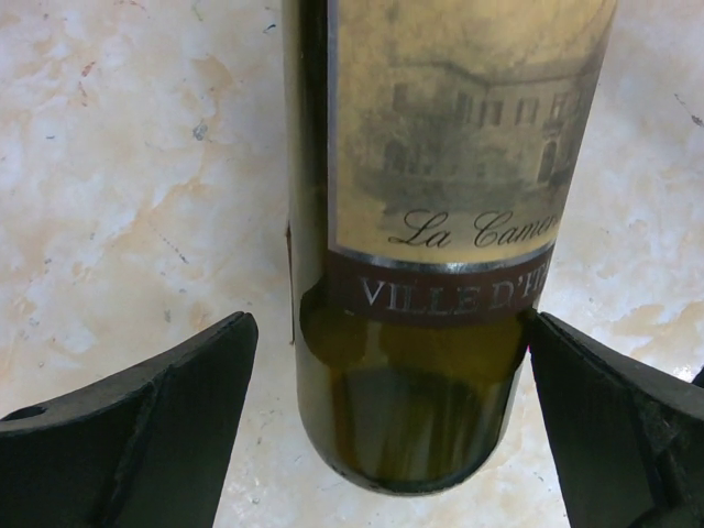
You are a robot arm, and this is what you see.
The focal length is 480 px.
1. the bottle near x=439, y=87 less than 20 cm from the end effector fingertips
yes
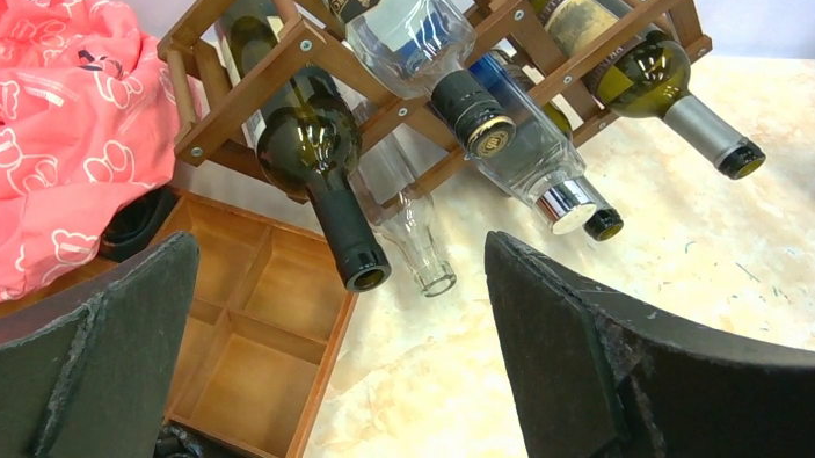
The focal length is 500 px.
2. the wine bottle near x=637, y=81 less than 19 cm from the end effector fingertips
no
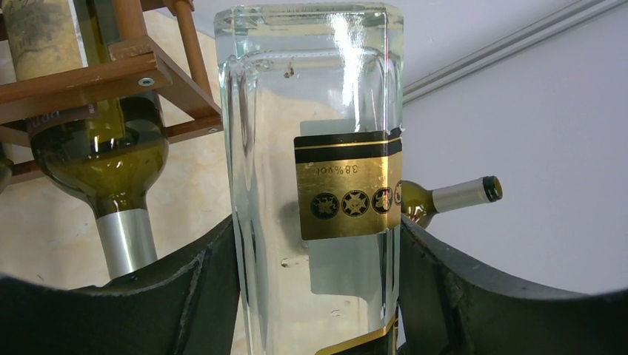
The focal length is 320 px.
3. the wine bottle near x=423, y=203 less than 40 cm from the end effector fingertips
yes
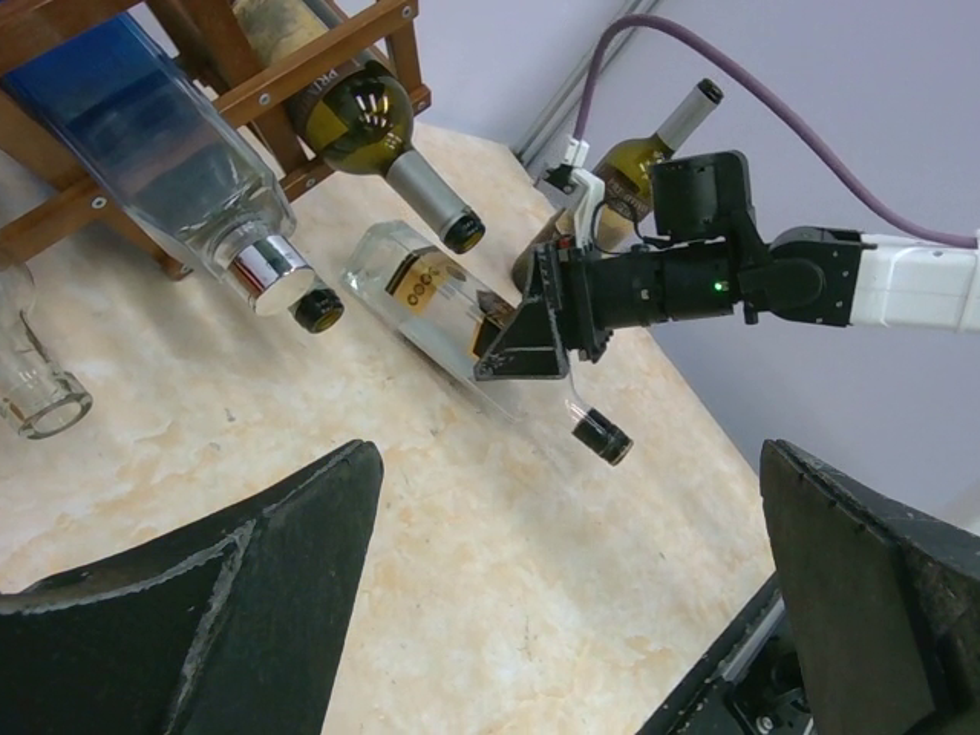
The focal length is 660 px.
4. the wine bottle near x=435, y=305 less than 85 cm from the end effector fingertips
yes
